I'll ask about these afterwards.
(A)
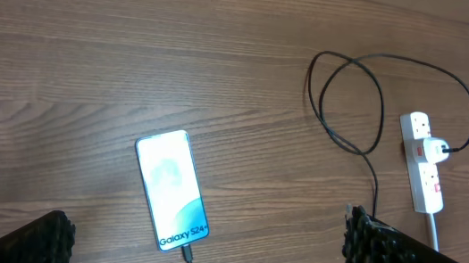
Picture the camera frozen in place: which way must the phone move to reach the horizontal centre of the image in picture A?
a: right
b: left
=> a: right
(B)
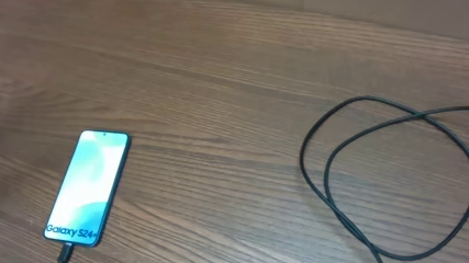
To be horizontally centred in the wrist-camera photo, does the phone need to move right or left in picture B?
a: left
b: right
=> b: right
